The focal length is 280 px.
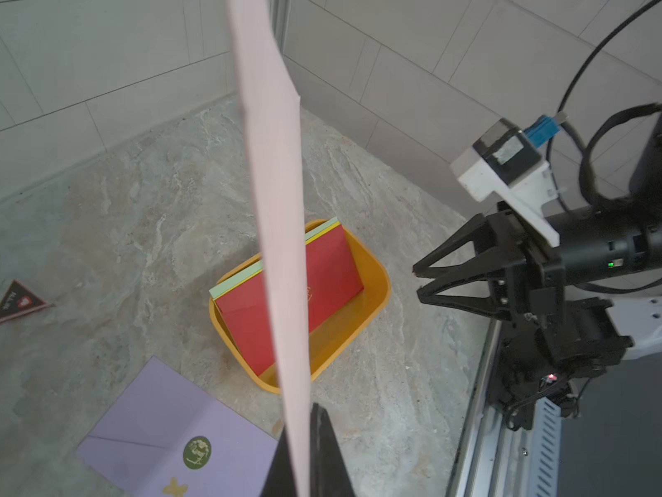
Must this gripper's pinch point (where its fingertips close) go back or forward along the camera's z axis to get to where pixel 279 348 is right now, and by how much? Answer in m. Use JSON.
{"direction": "back", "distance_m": 0.039}

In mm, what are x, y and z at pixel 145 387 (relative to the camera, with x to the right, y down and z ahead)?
(-217, 151, 306)

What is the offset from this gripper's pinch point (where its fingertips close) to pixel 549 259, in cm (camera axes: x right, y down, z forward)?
(17.5, -4.5, 13.4)

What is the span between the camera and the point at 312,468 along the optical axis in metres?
0.07

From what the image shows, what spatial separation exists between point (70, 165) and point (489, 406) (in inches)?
29.30

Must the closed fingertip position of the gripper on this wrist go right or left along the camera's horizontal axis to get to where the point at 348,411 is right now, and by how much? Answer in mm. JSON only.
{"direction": "right", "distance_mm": 28}

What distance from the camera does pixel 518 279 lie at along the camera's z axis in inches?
9.58

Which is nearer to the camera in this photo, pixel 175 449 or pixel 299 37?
pixel 175 449

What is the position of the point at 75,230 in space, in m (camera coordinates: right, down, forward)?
(-0.367, -0.025, 0.374)

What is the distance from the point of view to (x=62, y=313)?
1.041 feet

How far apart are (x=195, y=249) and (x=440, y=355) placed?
415mm

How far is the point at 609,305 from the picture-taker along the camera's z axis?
14.42 inches

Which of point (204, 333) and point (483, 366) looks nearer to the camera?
point (204, 333)

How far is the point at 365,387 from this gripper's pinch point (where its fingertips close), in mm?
324

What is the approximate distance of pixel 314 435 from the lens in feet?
0.25

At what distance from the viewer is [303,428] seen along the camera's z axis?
69 millimetres

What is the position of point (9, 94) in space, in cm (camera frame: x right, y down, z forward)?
(-41.7, -18.8, 33.9)

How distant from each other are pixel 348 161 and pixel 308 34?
31.9cm

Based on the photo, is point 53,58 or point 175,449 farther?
point 53,58

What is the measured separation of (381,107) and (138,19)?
19.90 inches

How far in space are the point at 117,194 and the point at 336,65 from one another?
558 mm

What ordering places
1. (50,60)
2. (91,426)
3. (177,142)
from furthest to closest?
(177,142), (50,60), (91,426)

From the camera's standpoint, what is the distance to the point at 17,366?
27.9 cm

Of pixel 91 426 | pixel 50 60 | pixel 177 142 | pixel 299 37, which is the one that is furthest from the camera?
pixel 299 37

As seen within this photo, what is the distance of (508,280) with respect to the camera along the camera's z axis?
0.803 feet

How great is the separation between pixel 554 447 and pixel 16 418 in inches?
26.86

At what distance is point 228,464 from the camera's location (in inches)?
11.56
